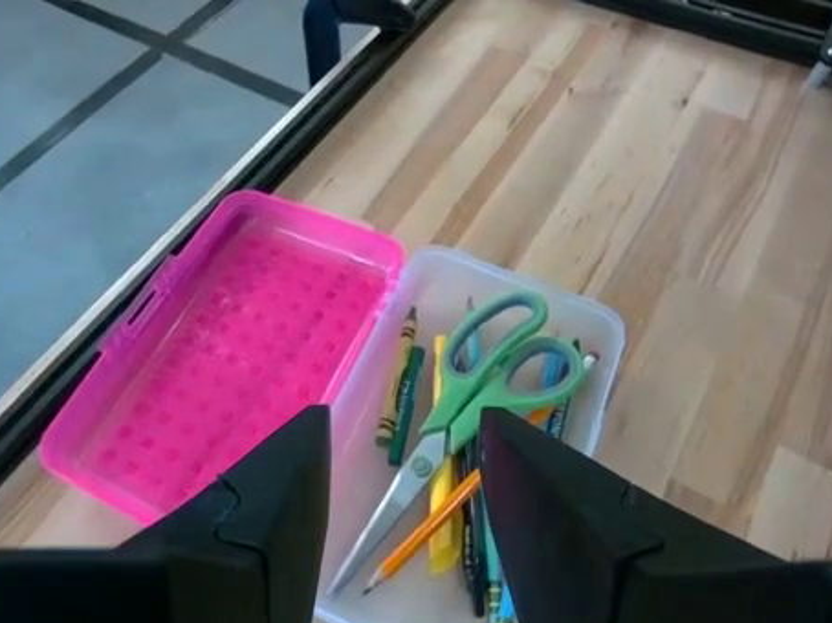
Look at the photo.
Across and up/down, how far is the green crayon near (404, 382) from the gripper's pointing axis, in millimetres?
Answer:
16 millimetres to the right, 94 millimetres down.
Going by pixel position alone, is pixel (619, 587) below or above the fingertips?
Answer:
Below.
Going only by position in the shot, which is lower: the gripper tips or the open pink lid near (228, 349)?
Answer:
The gripper tips.
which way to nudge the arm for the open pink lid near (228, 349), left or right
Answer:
Left.
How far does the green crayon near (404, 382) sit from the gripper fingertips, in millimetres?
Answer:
250 millimetres.
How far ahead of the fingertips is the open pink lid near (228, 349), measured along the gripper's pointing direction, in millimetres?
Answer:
258 millimetres.
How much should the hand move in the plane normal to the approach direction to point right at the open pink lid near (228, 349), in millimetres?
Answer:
96 millimetres to the left, 83 millimetres down.
